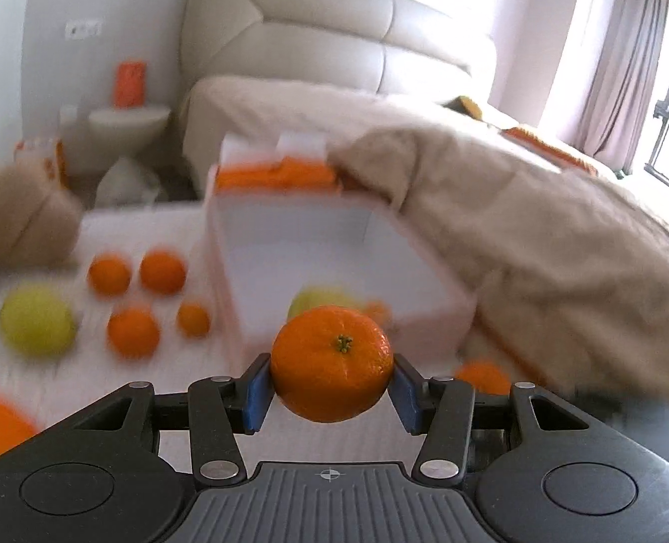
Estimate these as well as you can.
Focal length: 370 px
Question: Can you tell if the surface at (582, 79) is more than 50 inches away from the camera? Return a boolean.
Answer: True

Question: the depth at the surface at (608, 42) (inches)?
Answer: 70.4 inches.

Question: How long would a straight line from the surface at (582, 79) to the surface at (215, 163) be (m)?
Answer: 2.572 meters.

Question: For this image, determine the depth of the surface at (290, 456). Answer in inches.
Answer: 8.8 inches.

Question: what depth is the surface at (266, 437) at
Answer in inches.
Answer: 9.1 inches.

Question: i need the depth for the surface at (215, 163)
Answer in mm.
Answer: 997 millimeters.

